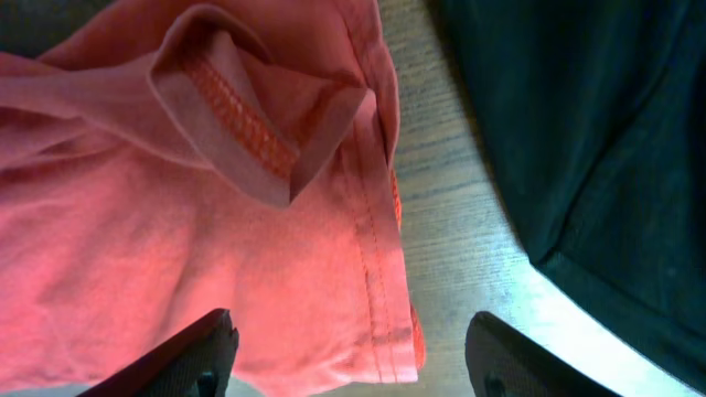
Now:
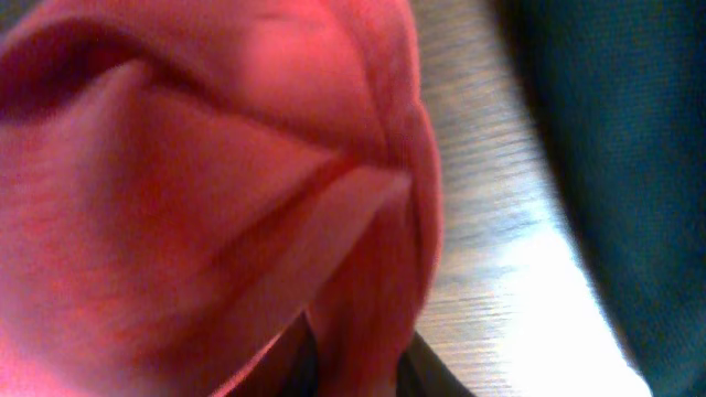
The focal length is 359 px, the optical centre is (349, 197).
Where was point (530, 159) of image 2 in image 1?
[461, 114]
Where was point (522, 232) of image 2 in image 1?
[457, 161]
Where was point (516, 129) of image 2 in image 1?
[453, 95]
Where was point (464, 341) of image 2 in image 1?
[423, 239]
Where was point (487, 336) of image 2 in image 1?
[437, 234]
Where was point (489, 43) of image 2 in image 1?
[436, 41]
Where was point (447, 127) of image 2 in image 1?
[411, 93]
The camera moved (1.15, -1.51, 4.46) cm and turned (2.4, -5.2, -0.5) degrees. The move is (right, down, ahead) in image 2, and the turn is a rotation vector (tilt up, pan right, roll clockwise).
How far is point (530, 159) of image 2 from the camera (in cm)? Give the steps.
Same point in image 1: (461, 114)
Lens distortion: small
With the camera's turn undone = (461, 114) rotated by (-2.4, 5.2, 0.5) degrees = (497, 128)
Parallax in x = 497 - 530 = -33 px
Pixels from centre = 497 - 349 = 148 px
Depth = (focal length · move right - pixels from centre · move ahead) / parallax = (359 · 1.15 - 148 · 4.46) / (-33) = (412.85 - 660.08) / (-33) = -247.23 / (-33) = 7.5 cm
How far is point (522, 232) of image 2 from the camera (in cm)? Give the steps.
Same point in image 1: (457, 161)
Lens distortion: small
With the camera's turn undone = (457, 161) rotated by (-2.4, 5.2, 0.5) degrees = (493, 176)
Parallax in y = 176 - 232 = -56 px
Pixels from centre = 176 - 197 = -21 px
Depth = (focal length · move down - pixels from centre · move ahead) / parallax = (359 · (-1.51) - (-21) · 4.46) / (-56) = (-542.09 - (-93.66)) / (-56) = -448.43 / (-56) = 8.0 cm
